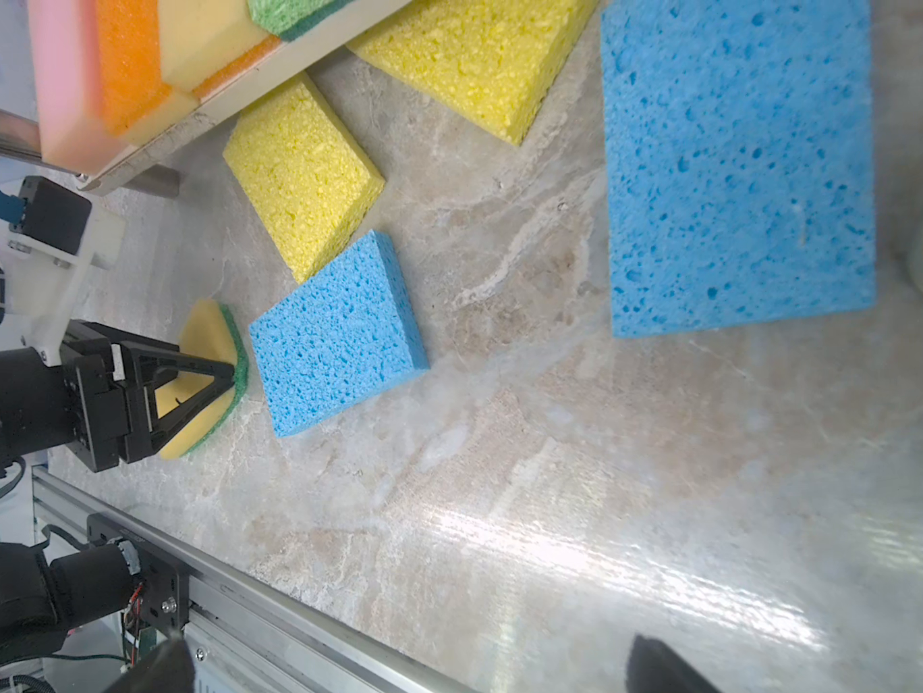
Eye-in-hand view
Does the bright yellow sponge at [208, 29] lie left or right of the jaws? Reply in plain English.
In this image, the bright yellow sponge at [208, 29] sits on the gripper's left.

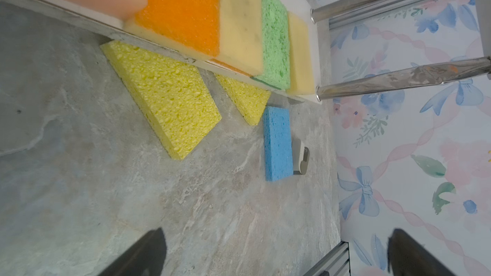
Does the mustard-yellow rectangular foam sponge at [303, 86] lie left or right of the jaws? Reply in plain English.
In this image, the mustard-yellow rectangular foam sponge at [303, 86] sits on the gripper's right.

